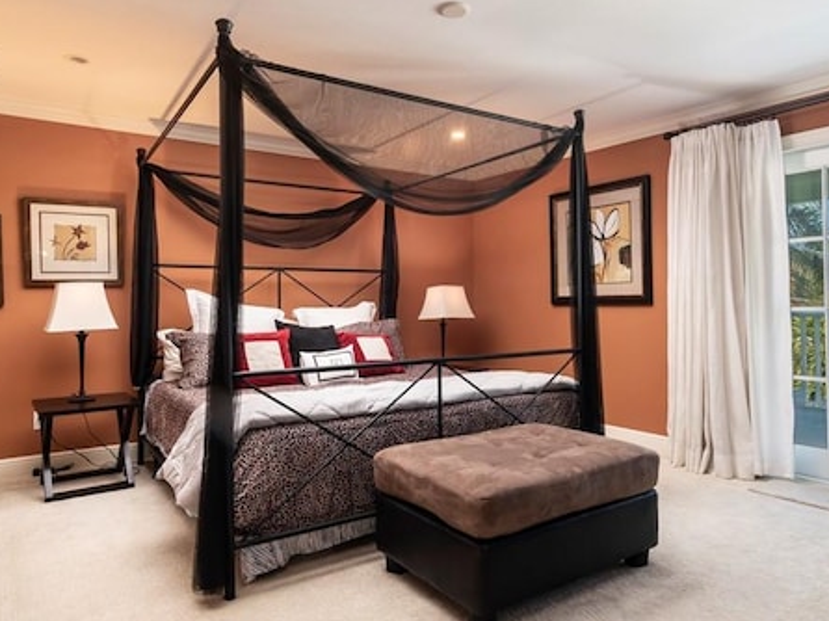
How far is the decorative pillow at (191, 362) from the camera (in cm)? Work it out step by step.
Edges: (188, 331), (188, 388)
True size ≈ 34.4 cm
Size in pixels = 388 - 331 = 57 px
Focal length ≈ 600 px
Distance = focal length * true size / size in pixels = 600 * 34.4 / 57 = 362.1 cm
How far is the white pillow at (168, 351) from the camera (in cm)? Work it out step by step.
Edges: (170, 328), (170, 381)
True size ≈ 33.5 cm
Size in pixels = 381 - 328 = 53 px
Distance = focal length * true size / size in pixels = 600 * 33.5 / 53 = 379.2 cm
